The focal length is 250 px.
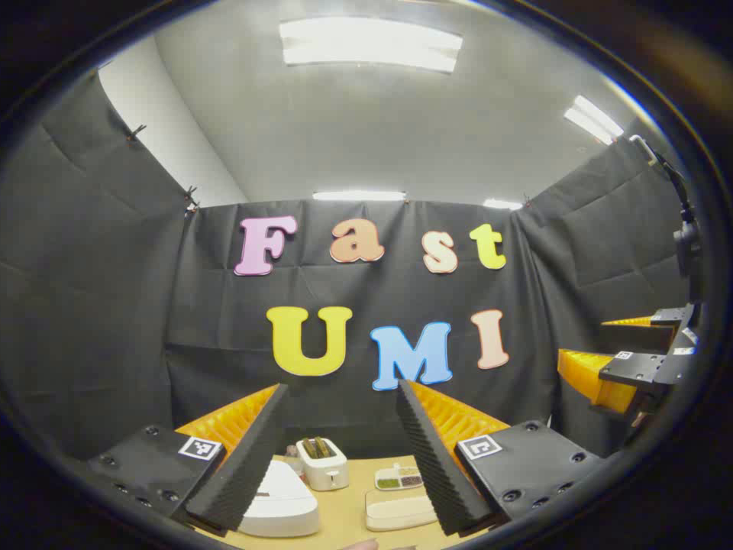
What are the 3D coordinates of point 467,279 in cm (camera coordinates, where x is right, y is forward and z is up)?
(51.2, 115.7, -2.6)

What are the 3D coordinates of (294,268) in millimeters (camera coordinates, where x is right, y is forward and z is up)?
(-343, 1126, 36)

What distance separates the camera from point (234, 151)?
2.341m

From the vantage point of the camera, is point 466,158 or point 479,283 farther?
point 466,158

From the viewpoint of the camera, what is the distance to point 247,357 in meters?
0.921

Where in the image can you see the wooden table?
(343,519)

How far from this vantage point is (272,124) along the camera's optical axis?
2.050 meters

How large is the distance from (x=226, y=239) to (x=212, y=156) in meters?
2.059

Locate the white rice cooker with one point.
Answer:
(277, 499)

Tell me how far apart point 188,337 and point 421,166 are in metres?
2.963

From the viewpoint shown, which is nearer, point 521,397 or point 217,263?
point 521,397

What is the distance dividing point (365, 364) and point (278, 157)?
2.787 metres

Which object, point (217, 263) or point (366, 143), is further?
point (366, 143)

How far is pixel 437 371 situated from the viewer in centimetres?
98.6

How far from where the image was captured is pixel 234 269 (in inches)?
42.77

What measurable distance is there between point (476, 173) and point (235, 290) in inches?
118.04

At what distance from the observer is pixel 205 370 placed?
0.852 meters

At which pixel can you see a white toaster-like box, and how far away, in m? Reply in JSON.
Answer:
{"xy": [322, 463], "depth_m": 0.548}

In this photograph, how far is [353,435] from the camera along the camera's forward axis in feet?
2.847

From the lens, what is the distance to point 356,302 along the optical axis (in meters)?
1.087
